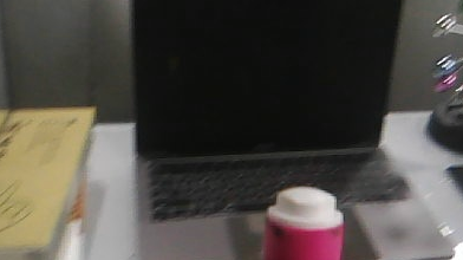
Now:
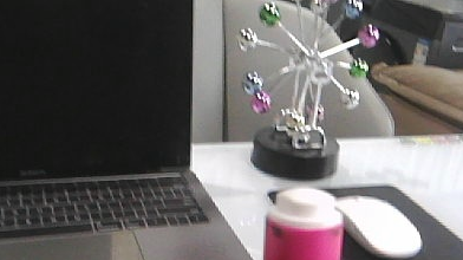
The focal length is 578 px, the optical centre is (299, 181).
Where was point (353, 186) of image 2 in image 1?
out of view
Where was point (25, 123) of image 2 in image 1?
[260, 107]
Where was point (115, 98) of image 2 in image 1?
[327, 86]
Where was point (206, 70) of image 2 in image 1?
hidden
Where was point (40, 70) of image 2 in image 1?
[275, 65]
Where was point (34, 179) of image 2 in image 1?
[265, 151]
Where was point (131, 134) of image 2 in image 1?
[337, 114]
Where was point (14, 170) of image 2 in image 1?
[250, 144]
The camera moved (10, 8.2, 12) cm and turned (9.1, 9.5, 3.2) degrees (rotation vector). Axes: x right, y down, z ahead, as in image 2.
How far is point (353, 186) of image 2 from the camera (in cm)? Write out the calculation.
In image 1: out of view, so can't triangulate
Depth by eye ≈ 68.8 cm
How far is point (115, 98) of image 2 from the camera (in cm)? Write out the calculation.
In image 1: (327, 86)
Lens distortion: small
With the camera's turn undone = (327, 86) rotated by (-9.1, -9.5, -3.2) degrees = (228, 180)
Disparity in x = 228 - 115 = 113 px
Pixels from centre = 228 - 299 = -71 px
Depth = (focal length × move right - pixels from centre × move ahead) / disparity = (578 × 10 - (-71) × 12) / 113 = (5780 - (-852)) / 113 = 6632 / 113 = 58.7 cm
